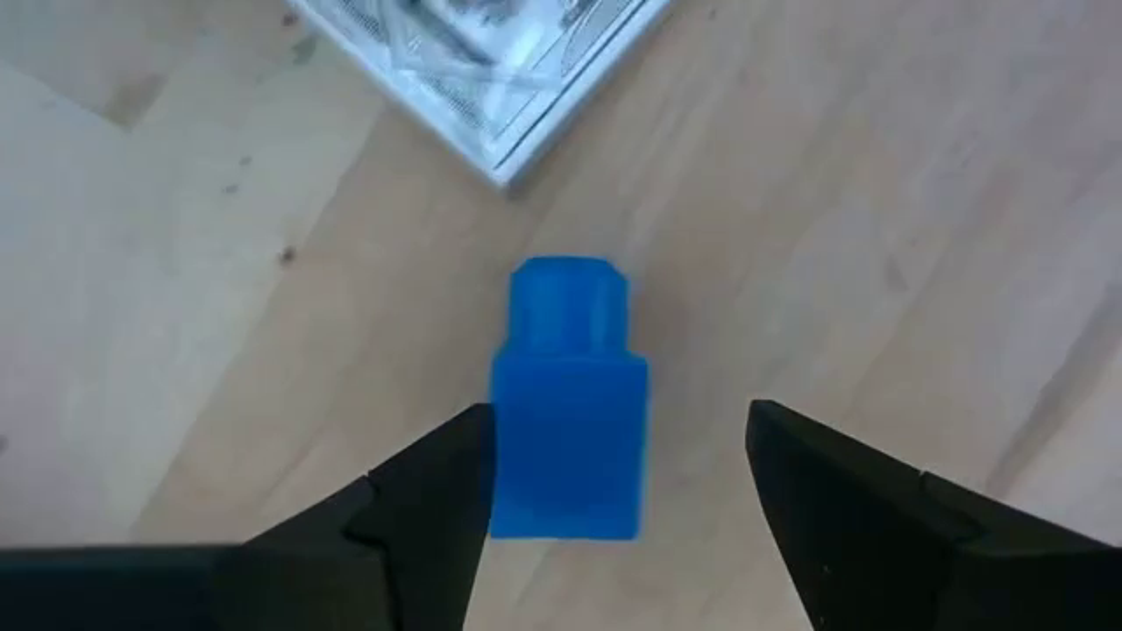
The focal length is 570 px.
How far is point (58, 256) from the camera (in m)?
0.13
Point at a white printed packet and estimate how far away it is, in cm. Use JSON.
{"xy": [491, 70], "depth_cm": 12.0}
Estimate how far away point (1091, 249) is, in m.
0.15
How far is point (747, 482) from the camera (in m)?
0.15
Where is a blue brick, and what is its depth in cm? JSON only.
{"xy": [568, 412], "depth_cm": 11.3}
